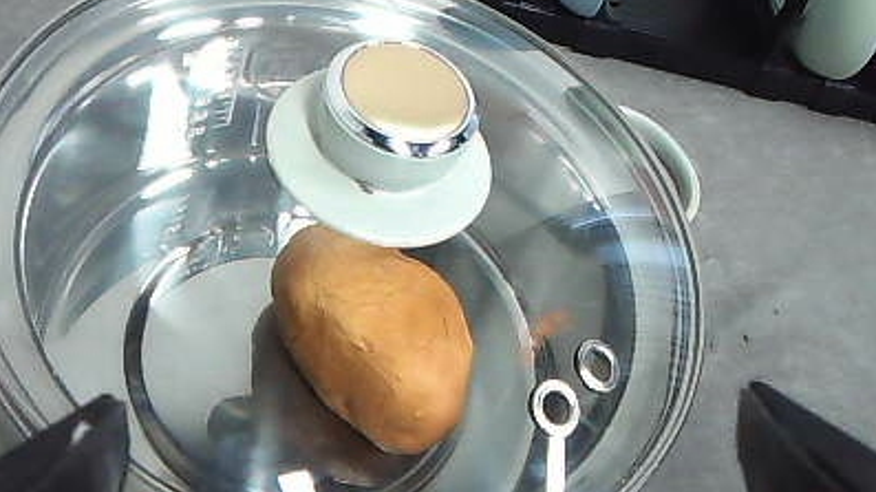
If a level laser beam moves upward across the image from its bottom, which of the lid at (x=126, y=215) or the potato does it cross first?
The potato.
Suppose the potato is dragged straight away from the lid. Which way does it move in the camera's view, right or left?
Right.
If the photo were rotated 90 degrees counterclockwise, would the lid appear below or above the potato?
Below.
